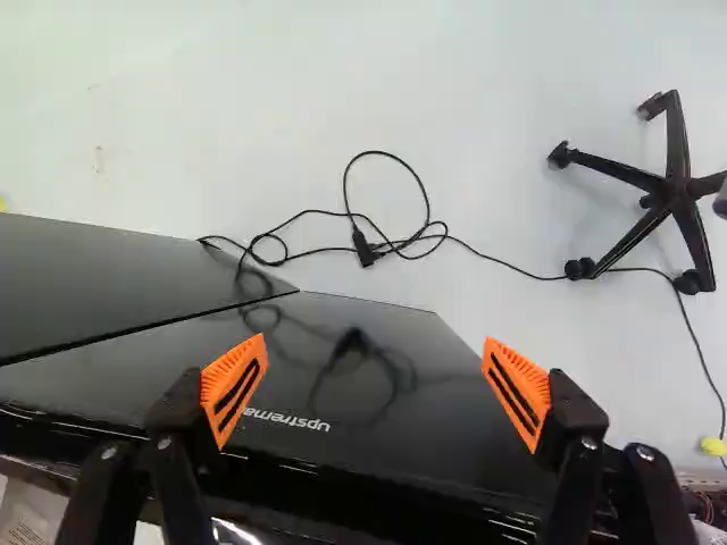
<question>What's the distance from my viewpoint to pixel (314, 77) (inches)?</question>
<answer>36.4</answer>
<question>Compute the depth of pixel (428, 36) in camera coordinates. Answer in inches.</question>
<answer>35.4</answer>
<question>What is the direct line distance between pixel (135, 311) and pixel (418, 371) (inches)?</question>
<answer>14.7</answer>
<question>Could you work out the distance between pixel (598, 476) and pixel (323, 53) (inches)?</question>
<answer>48.1</answer>
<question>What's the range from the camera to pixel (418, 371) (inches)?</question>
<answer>12.9</answer>
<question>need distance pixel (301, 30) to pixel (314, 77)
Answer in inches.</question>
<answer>6.9</answer>
